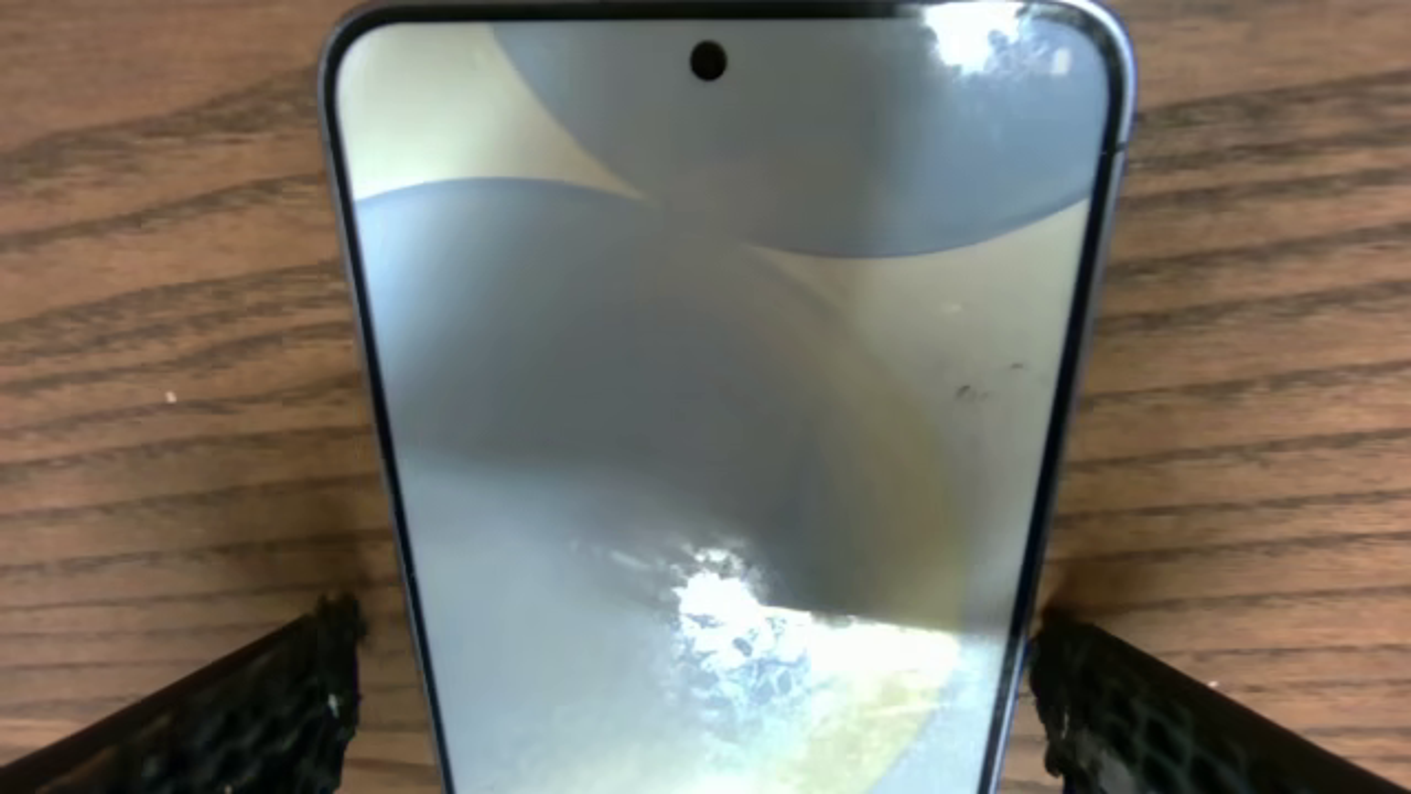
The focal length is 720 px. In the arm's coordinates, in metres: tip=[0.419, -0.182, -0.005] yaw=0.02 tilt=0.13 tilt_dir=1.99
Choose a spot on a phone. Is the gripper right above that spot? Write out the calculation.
Phone: at (722, 219)
Where the gripper would land: (700, 649)
Gap right in the image: about 0.002 m
Gap up in the image: about 0.056 m
Image right, in the arm's axes = (cos(yaw), sin(yaw)) = (cos(0.02), sin(0.02)) = (1.000, 0.020)
Image up, in the arm's axes = (-sin(yaw), cos(yaw)) = (-0.020, 1.000)
Move = gap right * image right + gap up * image up = 0.002 * (1.000, 0.020) + 0.056 * (-0.020, 1.000) = (0.001, 0.056) m
Target = tip + move = (0.419, -0.182) + (0.001, 0.056) = (0.420, -0.126) m
Distance to move = sqrt(0.001^2 + 0.056^2) = 0.056 m
Lined up (within 0.02 m)? 0.056 >= 0.02, so no
